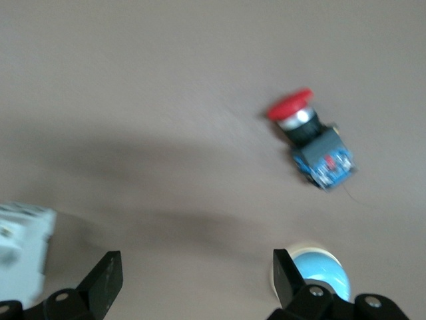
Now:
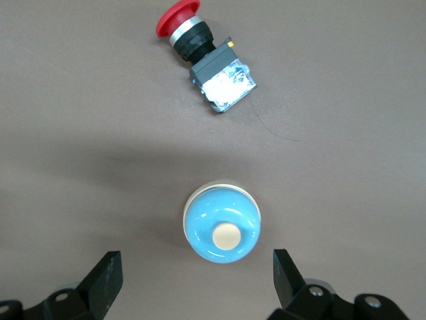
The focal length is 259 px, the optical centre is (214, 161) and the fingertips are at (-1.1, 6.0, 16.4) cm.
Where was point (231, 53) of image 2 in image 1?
[339, 140]
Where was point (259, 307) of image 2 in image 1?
out of view
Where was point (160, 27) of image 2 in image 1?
[275, 112]
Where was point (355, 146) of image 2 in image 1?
out of view
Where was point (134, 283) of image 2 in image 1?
out of view
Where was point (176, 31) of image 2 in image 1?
[289, 118]
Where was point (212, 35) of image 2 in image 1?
[321, 122]
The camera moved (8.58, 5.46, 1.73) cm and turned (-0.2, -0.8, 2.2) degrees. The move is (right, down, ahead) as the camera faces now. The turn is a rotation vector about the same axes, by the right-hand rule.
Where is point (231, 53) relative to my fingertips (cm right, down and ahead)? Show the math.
In image 1: (339, 140)
Lens distortion: small
Corrected for the turn = (339, 140) rotated by (0.2, 0.8, -2.2) degrees = (343, 134)
Shift in x = 343 − 231 = 112 px
Pixels from centre = 343 − 214 = 129 px
Depth = (focal length × move right − pixels from centre × move ahead) ÷ shift = (259 × 8.58 − 129 × 1.73) ÷ 112 = (2222.22 − 223.17) ÷ 112 = 1999.05 ÷ 112 = 17.8 cm
Right of the camera = (x − centre x) × depth ÷ focal length = (231 − 214) × 17.8 ÷ 259 = 1.2 cm
Down from the camera = (y − centre y) × depth ÷ focal length = (53 − 161) × 17.8 ÷ 259 = -7.4 cm
Offset = (right, down, depth) − fingertips = (1.2, -7.4, 17.8) − (-1.1, 6.0, 16.4) = (2.3, -13.4, 1.4) cm
Between the fingers? no
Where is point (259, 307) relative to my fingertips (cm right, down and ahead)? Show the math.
In image 1: out of view, so can't triangulate
Estimated depth ≈ 23.2 cm
Right of the camera ≈ 4.1 cm
Down from the camera ≈ 13.3 cm
Offset = (right, down, depth) − fingertips = (4.1, 13.3, 23.2) − (-1.1, 6.0, 16.4) = (5.2, 7.3, 6.8) cm
Between the fingers? no
